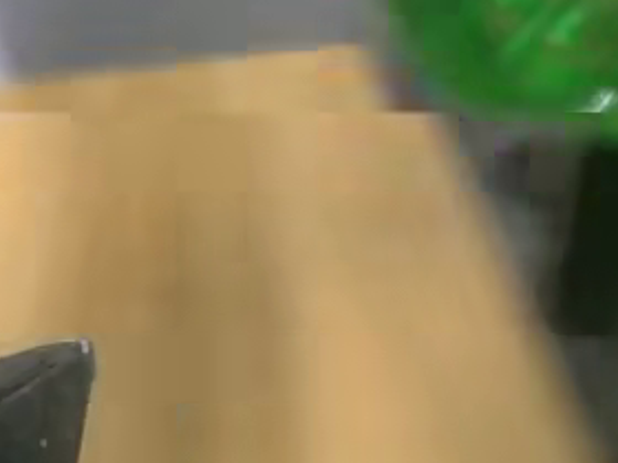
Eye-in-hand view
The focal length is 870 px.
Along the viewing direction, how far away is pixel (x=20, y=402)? Roughly 3.1 in
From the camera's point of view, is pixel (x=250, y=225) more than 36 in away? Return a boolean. False
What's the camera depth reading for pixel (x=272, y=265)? Roughly 16.6 in
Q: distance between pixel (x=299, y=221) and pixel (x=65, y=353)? Roughly 14.1 in
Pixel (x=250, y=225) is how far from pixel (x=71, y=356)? Roughly 14.0 in
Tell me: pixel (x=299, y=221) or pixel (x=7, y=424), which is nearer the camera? Pixel (x=7, y=424)
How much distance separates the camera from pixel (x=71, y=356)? Roughly 3.7 in
